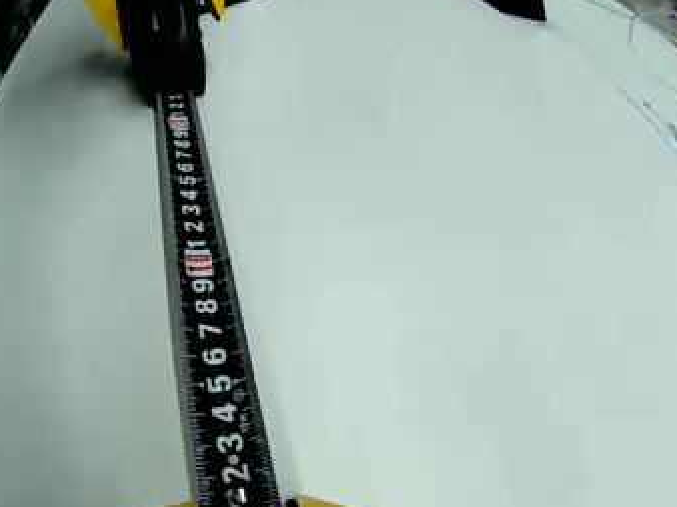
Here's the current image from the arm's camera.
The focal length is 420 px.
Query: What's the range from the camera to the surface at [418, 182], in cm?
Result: 20.3 centimetres.
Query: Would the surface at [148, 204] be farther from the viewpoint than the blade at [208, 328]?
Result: Yes.
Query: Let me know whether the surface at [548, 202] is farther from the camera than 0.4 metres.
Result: No.
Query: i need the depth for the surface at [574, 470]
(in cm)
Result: 13.2 centimetres.
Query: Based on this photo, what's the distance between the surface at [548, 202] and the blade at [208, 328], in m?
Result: 0.182 metres.
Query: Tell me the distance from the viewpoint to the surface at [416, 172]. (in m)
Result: 0.207 metres.
